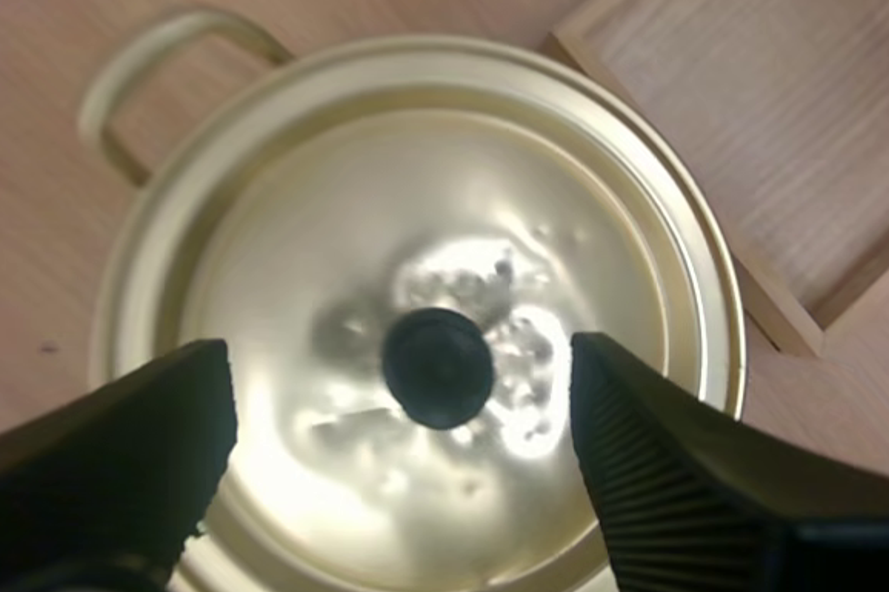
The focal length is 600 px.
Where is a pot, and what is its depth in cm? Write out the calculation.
Position in the image: (396, 176)
Opposite edges: (100, 305), (739, 305)
Apparent span = 739 - 100 = 639 px
Physical span ≈ 16.8 cm
Depth = focal length · physical span / apparent span = 600 · 16.8 / 639 = 15.8 cm
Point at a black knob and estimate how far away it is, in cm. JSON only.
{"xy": [437, 365], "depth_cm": 13.4}
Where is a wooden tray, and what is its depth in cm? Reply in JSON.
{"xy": [779, 34], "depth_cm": 24.5}
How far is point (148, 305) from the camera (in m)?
0.149
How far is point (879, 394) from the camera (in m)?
0.251
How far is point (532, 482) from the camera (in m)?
0.158
